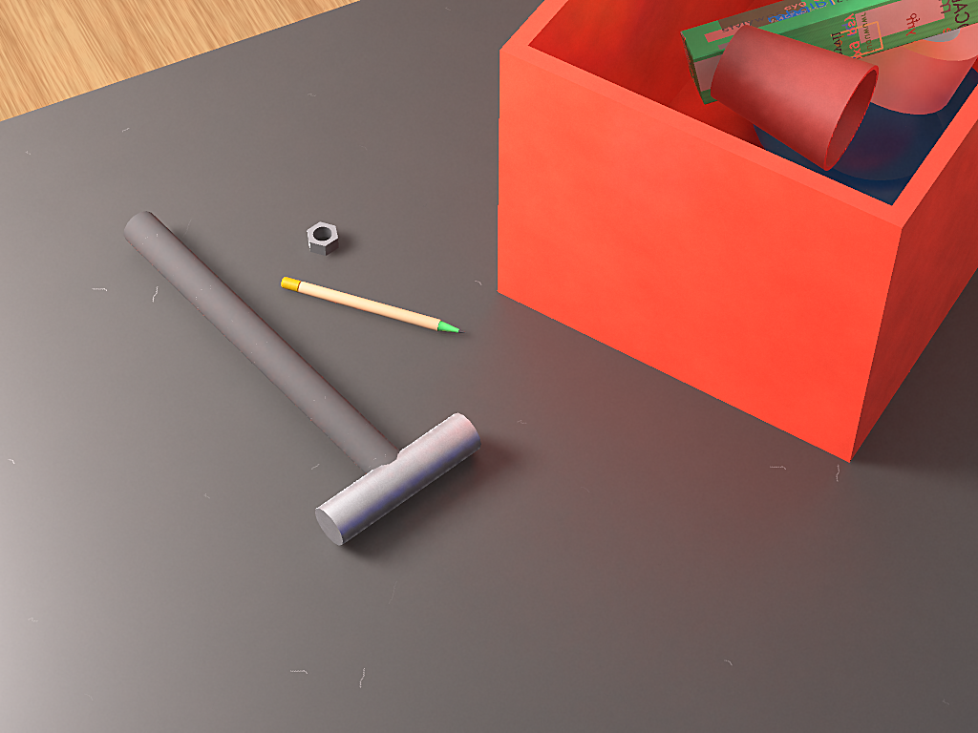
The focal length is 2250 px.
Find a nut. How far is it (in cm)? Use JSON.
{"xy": [325, 244], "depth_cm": 150.0}
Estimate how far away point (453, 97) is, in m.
1.600
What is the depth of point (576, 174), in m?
1.357
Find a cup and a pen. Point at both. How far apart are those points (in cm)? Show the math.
Cup: at (796, 92), depth ≈ 138.5 cm
Pen: at (367, 305), depth ≈ 147.2 cm
Difference across the image ≈ 29.9 cm
Depth difference = 147.2 - 138.5 = 8.7 cm
Total distance = √(difference across the image² + depth difference²) = √(29.9² + 8.7²) = 31.1 cm
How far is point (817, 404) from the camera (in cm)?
138.1
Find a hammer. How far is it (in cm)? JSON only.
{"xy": [310, 393], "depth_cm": 140.5}
